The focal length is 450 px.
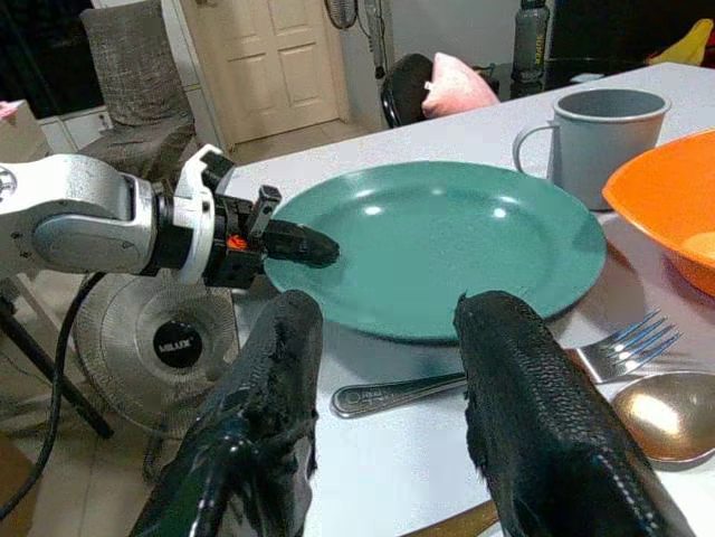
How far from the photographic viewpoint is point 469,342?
0.285 feet

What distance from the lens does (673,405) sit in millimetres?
203

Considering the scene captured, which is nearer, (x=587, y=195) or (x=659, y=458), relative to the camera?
(x=659, y=458)

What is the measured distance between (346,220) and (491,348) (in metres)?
0.308

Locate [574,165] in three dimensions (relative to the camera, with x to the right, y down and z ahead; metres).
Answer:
(0.168, -0.077, 0.348)

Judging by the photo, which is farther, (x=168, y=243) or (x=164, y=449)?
(x=164, y=449)

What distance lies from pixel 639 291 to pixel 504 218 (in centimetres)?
11.0

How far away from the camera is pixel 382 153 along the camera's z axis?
1.750ft

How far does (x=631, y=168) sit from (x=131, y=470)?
1.058 metres

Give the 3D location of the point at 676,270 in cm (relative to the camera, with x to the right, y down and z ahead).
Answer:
(20.7, 0.4, 29.2)

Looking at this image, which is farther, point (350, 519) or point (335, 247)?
point (335, 247)

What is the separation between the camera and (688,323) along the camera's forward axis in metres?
0.256

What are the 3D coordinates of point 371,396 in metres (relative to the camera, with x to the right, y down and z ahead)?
(0.008, 0.071, 0.245)

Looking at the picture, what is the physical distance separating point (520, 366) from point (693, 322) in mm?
252

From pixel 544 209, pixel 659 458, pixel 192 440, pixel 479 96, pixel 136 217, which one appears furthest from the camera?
pixel 479 96

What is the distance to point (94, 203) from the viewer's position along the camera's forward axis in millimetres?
244

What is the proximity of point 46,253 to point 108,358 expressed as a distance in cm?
68.2

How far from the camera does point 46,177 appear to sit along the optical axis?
24.4 centimetres

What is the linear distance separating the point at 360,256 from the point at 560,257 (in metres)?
0.138

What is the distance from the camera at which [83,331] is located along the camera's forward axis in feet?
2.728

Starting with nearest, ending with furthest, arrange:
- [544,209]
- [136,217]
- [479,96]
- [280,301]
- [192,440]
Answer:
[192,440] < [280,301] < [136,217] < [544,209] < [479,96]

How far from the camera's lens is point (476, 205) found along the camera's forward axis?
0.376m

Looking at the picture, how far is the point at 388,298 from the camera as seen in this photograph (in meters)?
0.298
